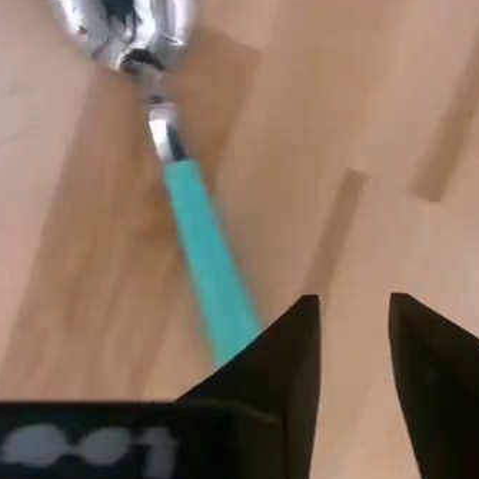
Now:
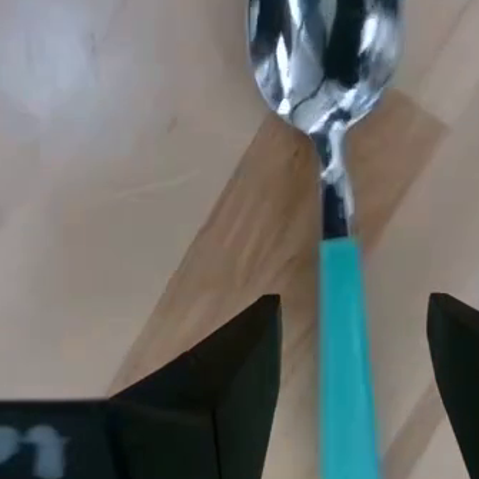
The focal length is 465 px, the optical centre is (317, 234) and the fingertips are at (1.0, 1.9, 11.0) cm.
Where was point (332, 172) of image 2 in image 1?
[160, 108]
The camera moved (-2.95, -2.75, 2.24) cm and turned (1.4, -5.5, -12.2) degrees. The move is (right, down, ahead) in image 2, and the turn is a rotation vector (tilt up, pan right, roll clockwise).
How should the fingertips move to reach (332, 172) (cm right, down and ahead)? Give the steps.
In image 1: (160, 108)
Lens distortion: small
Without the rotation = (160, 108) rotated by (-1.4, 5.5, 12.2) degrees = (237, 98)
Parallax in x = 237 - 332 = -95 px
Pixels from centre = 237 - 317 = -80 px
Depth = (focal length * move right - pixels from centre * move ahead) / parallax = (465 * (-2.95) - (-80) * 2.24) / (-95) = (-1371.75 - (-179.2)) / (-95) = -1192.55 / (-95) = 12.6 cm
Right of the camera = (x - centre x) * depth / focal length = (332 - 317) * 12.6 / 465 = 0.4 cm
Down from the camera = (y - centre y) * depth / focal length = (172 - 234) * 12.6 / 465 = -1.7 cm
From the fingertips = (right, down, depth) - fingertips = (0.4, -1.7, 12.6) - (1.0, 1.9, 11.0) = (-0.6, -3.6, 1.6) cm
Would closing now pinch that exact spot? no
